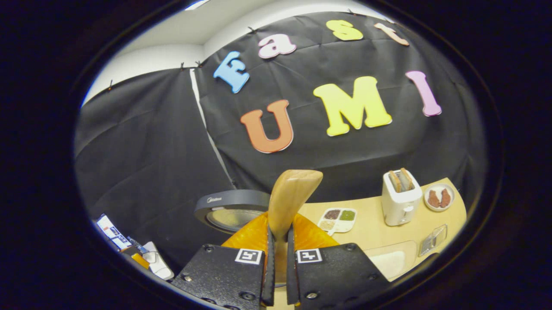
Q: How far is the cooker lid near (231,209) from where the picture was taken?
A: about 23.8 centimeters
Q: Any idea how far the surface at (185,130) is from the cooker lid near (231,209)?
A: about 83.9 centimeters
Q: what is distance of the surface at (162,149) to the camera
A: about 80.2 centimeters
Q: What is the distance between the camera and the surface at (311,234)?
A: about 9.2 centimeters
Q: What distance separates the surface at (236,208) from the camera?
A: about 23.9 centimeters
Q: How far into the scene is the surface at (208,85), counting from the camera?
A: about 80.3 centimeters
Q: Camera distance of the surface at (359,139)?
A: about 62.0 centimeters
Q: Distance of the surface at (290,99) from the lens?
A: about 69.8 centimeters
